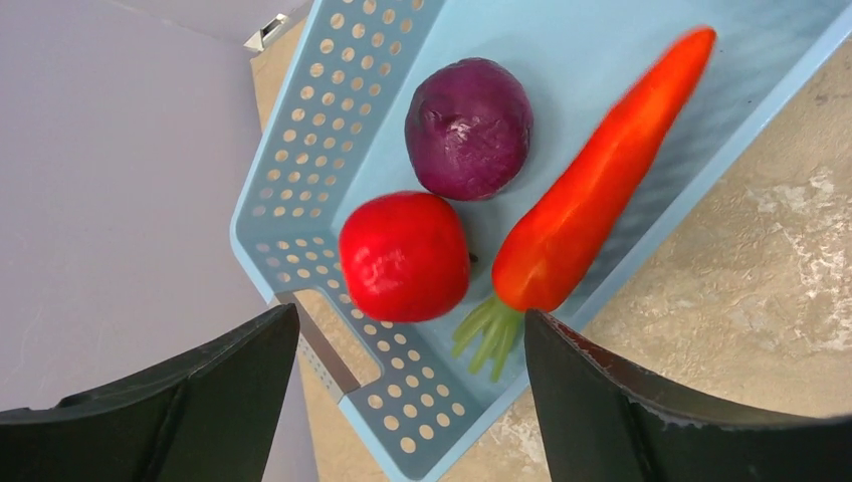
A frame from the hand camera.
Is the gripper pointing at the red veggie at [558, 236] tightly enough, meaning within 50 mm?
no

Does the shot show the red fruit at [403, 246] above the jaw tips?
yes

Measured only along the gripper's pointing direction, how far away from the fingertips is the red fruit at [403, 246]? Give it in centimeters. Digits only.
6.6

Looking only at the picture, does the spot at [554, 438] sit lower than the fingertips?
yes

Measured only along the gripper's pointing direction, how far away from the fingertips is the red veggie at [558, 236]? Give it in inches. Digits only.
1.8

